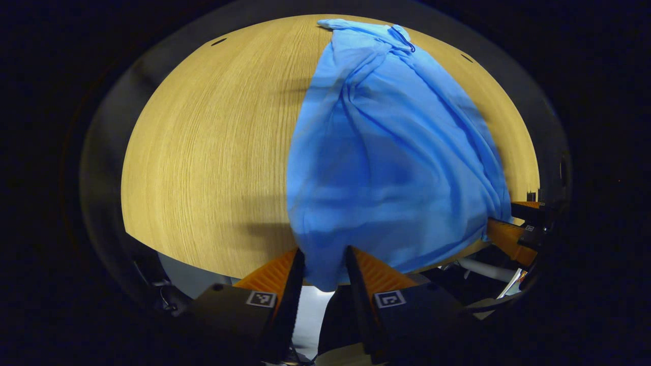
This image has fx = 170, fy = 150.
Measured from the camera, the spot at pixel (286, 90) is 0.16 meters away.
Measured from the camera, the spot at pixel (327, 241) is 0.14 meters away.
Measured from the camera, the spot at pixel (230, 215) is 0.14 meters away.
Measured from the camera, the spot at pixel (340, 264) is 0.14 meters away.
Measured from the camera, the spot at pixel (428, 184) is 0.14 meters away.
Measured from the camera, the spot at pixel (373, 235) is 0.14 meters away.
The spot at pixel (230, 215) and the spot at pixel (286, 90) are 0.17 meters apart.
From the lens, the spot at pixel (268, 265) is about 0.11 meters away.
